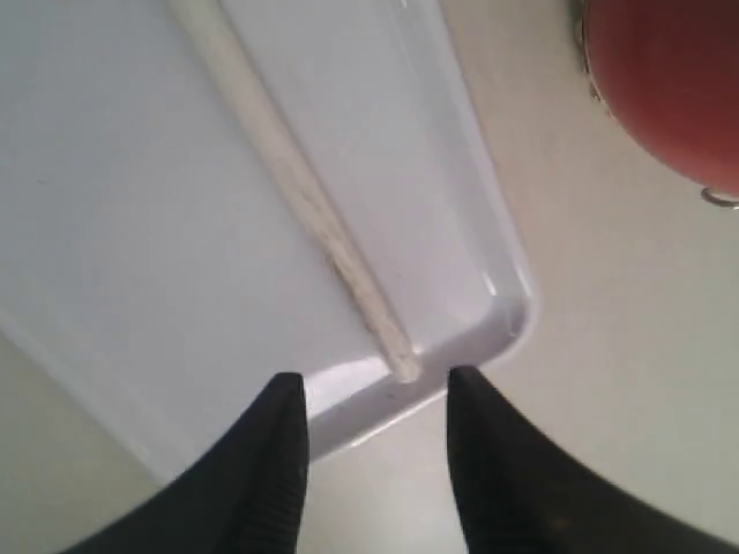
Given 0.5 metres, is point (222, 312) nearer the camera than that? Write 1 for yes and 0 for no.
1
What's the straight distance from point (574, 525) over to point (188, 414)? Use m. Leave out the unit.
0.223
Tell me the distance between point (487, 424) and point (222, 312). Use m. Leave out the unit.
0.169
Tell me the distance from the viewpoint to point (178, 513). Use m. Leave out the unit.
0.070
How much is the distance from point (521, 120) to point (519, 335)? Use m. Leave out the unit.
0.107
